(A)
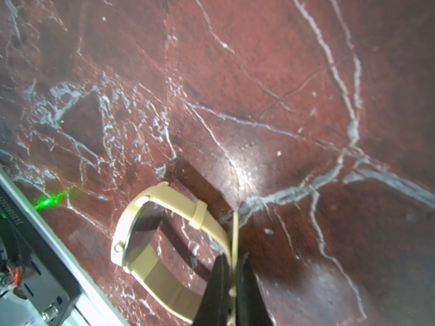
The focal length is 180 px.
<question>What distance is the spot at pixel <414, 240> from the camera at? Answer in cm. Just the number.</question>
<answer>6.4</answer>
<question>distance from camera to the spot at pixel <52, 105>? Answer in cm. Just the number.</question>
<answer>13.6</answer>
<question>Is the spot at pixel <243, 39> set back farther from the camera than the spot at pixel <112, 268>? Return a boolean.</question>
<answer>false</answer>
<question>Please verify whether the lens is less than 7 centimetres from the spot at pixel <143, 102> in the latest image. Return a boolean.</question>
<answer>false</answer>
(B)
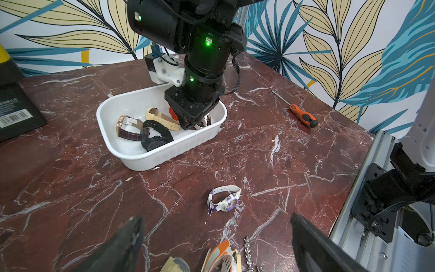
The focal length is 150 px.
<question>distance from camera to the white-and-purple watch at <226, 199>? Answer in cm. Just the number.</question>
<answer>26.3</answer>
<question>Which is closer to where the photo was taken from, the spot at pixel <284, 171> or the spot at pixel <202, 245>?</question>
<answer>spot at pixel <202, 245></answer>
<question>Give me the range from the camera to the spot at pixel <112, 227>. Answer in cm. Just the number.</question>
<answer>23.6</answer>
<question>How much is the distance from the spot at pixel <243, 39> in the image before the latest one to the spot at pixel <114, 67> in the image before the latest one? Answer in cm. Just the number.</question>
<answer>7.5</answer>
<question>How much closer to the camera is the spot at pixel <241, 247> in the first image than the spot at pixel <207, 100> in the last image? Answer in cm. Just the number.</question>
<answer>16.3</answer>
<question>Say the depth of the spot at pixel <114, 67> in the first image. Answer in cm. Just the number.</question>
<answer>10.5</answer>
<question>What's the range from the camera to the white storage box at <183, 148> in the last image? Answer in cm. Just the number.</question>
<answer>31.6</answer>
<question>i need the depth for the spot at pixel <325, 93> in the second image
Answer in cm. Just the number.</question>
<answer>63.2</answer>
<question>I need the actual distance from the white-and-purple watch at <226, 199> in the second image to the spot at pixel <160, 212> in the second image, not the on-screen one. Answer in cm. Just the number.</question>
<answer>11.4</answer>
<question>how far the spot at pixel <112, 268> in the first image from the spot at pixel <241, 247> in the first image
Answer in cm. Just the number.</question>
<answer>11.6</answer>
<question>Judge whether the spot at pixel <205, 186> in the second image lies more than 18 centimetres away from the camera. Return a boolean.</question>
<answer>true</answer>
